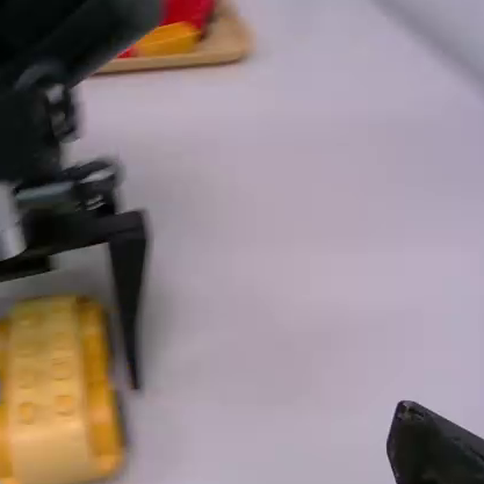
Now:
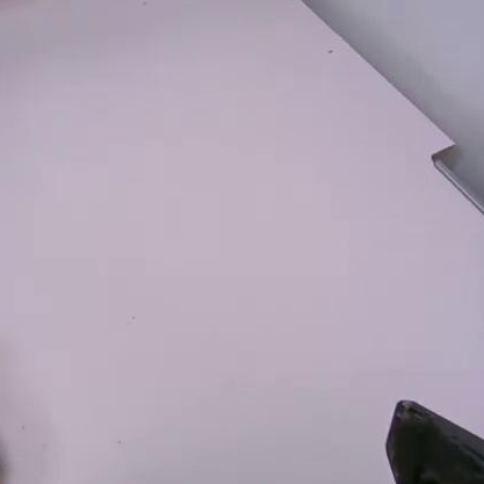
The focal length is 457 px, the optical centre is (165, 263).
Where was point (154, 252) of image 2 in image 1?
[315, 294]
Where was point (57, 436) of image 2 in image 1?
[186, 438]
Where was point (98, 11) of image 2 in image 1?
[293, 88]
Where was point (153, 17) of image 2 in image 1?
[344, 100]
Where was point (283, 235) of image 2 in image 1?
[458, 311]
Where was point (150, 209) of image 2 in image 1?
[316, 256]
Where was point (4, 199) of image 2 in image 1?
[181, 218]
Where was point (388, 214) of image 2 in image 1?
out of view
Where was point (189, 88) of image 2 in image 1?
[371, 162]
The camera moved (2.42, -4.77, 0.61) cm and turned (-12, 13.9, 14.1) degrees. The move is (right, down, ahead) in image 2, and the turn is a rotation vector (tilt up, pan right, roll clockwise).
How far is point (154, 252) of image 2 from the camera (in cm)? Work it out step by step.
Same point in image 1: (315, 294)
Lens distortion: small
Without the rotation = (315, 294) rotated by (12, -13.9, -14.1) degrees = (192, 176)
Parallax in y = 176 - 252 = -76 px
Pixels from centre = 176 - 263 = -87 px
Depth = (focal length * move down - pixels from centre * move ahead) / parallax = (457 * (-4.77) - (-87) * 0.61) / (-76) = (-2179.89 - (-53.07)) / (-76) = -2126.82 / (-76) = 28.0 cm
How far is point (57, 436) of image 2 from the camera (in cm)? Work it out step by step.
Same point in image 1: (186, 438)
Lens distortion: small
Without the rotation = (186, 438) rotated by (12, -13.9, -14.1) degrees = (106, 340)
Parallax in y = 340 - 436 = -96 px
Pixels from centre = 340 - 263 = 77 px
Depth = (focal length * move down - pixels from centre * move ahead) / parallax = (457 * (-4.77) - 77 * 0.61) / (-96) = (-2179.89 - 46.97) / (-96) = -2226.86 / (-96) = 23.2 cm
